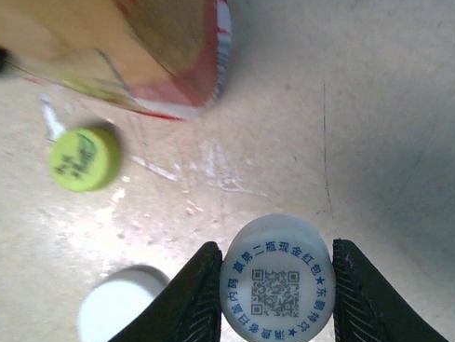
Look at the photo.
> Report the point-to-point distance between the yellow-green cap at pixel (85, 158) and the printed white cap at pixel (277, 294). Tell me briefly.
Best guess: 11.9 centimetres.
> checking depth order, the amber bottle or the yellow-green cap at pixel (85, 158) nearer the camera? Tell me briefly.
The amber bottle is closer to the camera.
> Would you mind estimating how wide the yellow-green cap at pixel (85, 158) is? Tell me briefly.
Maybe 3.2 centimetres.
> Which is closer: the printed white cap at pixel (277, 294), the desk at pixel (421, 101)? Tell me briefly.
It's the printed white cap.
